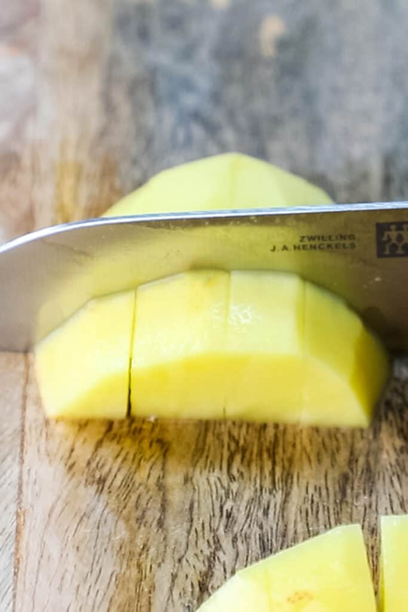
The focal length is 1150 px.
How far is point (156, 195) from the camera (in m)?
0.27
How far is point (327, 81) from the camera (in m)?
0.32
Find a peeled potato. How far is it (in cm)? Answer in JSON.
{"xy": [217, 327], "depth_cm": 24.8}
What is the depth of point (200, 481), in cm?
24.9
